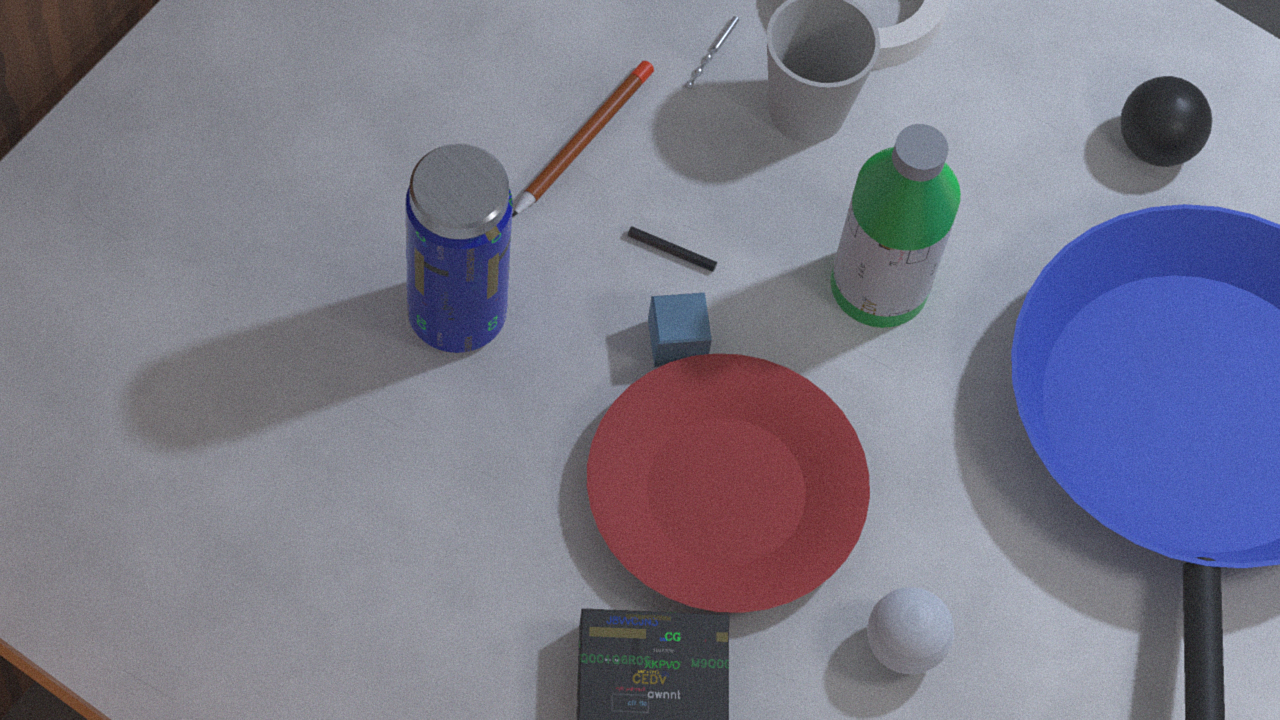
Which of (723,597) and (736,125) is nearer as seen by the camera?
(723,597)

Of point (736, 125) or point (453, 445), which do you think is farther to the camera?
point (736, 125)

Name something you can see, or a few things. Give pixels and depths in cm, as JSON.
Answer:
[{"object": "bottle", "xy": [896, 229], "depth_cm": 154.4}, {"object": "pen", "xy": [584, 136], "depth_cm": 168.1}]

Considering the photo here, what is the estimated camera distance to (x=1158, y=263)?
5.461ft

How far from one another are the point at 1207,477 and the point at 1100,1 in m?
0.345

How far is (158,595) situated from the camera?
5.031 feet

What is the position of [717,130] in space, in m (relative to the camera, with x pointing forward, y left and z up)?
(1.701, -0.049, 0.145)

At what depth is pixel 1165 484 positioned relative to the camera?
160.5 cm

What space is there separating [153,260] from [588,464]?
11.69 inches

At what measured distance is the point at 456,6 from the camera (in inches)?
68.13

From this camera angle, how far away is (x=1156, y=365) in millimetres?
1641

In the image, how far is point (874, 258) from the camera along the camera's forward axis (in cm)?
157.7

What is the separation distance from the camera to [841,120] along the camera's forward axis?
1.686 metres

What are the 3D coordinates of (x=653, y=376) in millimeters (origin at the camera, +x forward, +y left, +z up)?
(1599, -8, -10)

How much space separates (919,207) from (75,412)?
0.506 metres

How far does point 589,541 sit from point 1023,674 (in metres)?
0.261

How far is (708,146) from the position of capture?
1.695 m
